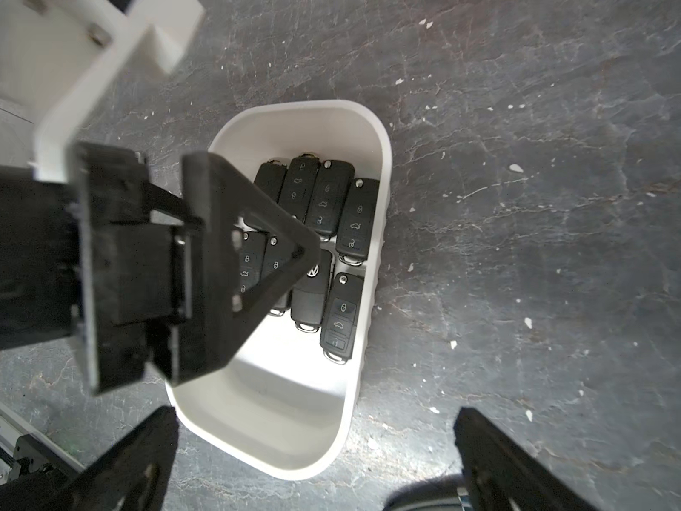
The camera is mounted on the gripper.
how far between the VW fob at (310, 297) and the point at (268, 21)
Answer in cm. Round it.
around 30 centimetres
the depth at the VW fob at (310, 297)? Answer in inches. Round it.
around 10 inches
